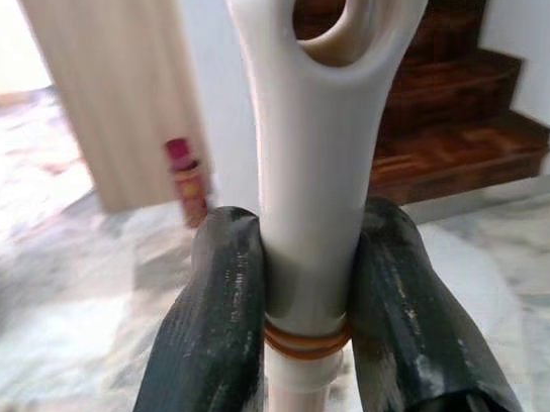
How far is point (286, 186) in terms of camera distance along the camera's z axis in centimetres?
7.1

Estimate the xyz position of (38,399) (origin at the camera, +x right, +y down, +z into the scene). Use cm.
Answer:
(-54.0, 44.3, 94.5)

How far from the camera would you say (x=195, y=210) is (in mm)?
1389

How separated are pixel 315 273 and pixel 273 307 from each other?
1.5cm

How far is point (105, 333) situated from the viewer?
108.3 centimetres

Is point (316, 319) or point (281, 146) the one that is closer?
point (281, 146)

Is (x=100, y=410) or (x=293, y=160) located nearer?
(x=293, y=160)

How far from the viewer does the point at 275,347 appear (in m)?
0.095

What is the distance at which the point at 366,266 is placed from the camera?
0.077m

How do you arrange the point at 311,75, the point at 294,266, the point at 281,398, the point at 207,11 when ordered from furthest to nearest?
the point at 207,11
the point at 281,398
the point at 294,266
the point at 311,75

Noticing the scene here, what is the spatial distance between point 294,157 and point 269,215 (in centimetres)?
1.5

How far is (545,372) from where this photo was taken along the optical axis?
0.870 metres

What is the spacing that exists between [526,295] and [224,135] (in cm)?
85.4

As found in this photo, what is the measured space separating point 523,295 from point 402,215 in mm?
1124

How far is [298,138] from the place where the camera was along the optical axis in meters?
0.065

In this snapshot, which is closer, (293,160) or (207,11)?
(293,160)

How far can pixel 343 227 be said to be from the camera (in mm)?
75

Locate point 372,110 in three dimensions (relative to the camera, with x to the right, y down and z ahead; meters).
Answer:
(0.017, -0.016, 0.069)

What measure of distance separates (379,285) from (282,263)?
0.020 meters

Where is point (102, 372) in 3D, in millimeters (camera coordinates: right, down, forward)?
(-411, 398, 986)

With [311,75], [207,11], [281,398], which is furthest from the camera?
[207,11]

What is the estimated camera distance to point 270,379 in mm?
109
